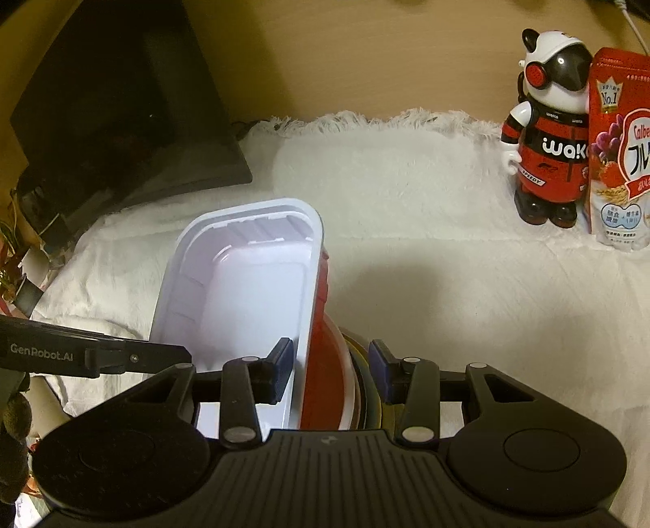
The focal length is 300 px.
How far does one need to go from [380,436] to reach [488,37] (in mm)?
436

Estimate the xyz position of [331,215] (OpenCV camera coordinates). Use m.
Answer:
(0.005, -0.081, 0.412)

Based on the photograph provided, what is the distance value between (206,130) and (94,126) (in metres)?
0.266

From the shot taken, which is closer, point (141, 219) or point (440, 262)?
point (440, 262)

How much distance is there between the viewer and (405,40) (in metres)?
0.302

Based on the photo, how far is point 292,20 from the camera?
315 mm

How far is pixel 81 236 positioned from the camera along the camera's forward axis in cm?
68.4

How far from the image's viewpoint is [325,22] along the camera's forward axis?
12.20 inches

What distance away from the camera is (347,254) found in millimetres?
382

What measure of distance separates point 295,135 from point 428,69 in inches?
8.91

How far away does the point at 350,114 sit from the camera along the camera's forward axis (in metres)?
0.405

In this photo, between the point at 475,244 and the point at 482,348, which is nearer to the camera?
the point at 482,348

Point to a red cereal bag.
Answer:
(622, 146)

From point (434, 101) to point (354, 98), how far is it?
4.68 inches

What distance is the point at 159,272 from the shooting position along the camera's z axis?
0.420 metres

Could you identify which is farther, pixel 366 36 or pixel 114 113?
pixel 114 113

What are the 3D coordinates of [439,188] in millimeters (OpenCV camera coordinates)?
(149, -115, 377)

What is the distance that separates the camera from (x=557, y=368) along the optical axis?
0.220 metres
